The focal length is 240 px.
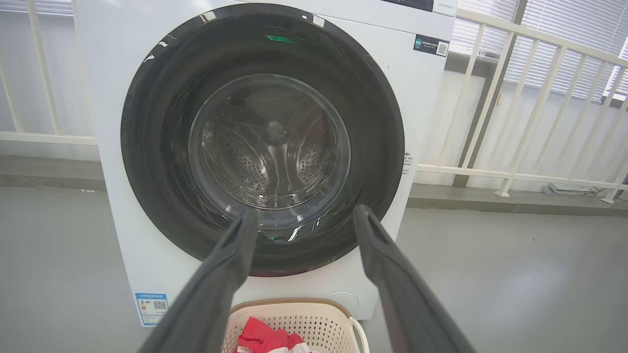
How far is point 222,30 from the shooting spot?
1.044 feet

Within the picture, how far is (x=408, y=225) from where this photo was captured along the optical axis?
1.170 m

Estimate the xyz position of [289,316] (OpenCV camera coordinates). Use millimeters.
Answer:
(-53, 325, 517)

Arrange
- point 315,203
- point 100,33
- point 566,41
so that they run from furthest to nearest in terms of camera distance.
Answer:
1. point 566,41
2. point 315,203
3. point 100,33

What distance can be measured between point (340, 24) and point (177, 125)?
30.5cm

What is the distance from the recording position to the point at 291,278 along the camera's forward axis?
51.9cm

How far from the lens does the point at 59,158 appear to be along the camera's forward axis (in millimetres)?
1115

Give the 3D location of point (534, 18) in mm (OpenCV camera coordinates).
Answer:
(1097, -752, 1112)

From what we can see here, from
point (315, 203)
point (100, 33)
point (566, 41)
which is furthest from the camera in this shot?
point (566, 41)

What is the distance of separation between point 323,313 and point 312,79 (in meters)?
0.482

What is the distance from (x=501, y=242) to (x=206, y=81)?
52.01 inches

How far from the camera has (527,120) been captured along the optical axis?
46.05 inches

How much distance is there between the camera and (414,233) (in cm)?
110.2

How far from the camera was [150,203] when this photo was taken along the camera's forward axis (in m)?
0.397

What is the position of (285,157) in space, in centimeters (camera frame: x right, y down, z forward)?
(-5.6, -2.3, 46.5)

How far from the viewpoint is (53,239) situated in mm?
776

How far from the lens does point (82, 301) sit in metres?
0.582

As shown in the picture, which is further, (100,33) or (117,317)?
(117,317)

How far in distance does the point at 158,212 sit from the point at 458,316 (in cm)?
81.1

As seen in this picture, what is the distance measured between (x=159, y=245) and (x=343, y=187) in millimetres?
380

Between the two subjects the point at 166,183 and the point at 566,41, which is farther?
the point at 566,41

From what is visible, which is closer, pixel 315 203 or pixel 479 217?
pixel 315 203

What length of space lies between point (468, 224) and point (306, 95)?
4.176 ft
